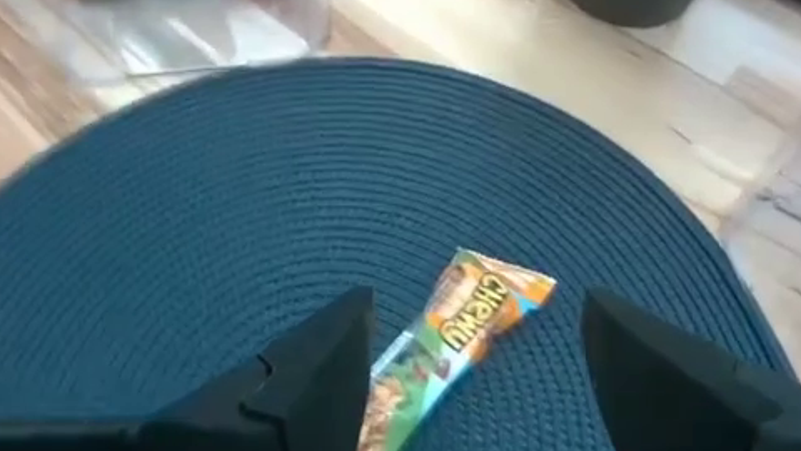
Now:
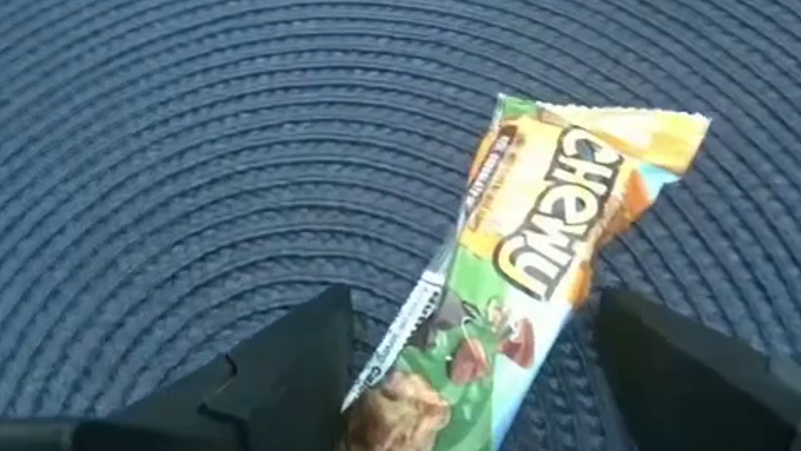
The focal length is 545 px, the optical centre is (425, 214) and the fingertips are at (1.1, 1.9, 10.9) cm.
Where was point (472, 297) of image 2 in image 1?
[425, 344]
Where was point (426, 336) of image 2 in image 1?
[401, 359]
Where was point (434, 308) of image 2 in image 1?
[406, 348]
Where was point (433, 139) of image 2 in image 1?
[408, 264]
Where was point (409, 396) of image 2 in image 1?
[387, 385]
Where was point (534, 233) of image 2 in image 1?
[460, 320]
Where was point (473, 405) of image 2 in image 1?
[416, 393]
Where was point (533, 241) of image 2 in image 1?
[458, 324]
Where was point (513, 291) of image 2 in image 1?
[444, 345]
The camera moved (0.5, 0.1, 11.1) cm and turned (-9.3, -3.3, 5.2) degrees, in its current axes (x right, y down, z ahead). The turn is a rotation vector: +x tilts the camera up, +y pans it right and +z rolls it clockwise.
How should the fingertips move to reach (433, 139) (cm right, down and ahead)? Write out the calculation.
In image 1: (408, 264)
Lens distortion: small
Corrected for the turn = (408, 264) rotated by (9.3, 3.3, -5.2) degrees = (440, 175)
Shift in y = 175 - 139 = 36 px
Pixels from centre = 175 - 214 = -39 px
Depth = (focal length · move down - pixels from centre · move ahead) / shift = (545 · 0.1 - (-39) · 11.1) / 36 = (54.5 - (-432.9)) / 36 = 487.4 / 36 = 13.5 cm
Right of the camera = (x - centre x) · depth / focal length = (433 - 425) · 13.5 / 545 = 0.2 cm
Down from the camera = (y - centre y) · depth / focal length = (139 - 214) · 13.5 / 545 = -1.9 cm
Offset = (right, down, depth) - fingertips = (0.2, -1.9, 13.5) - (1.1, 1.9, 10.9) = (-0.9, -3.8, 2.6) cm
Between the fingers? no
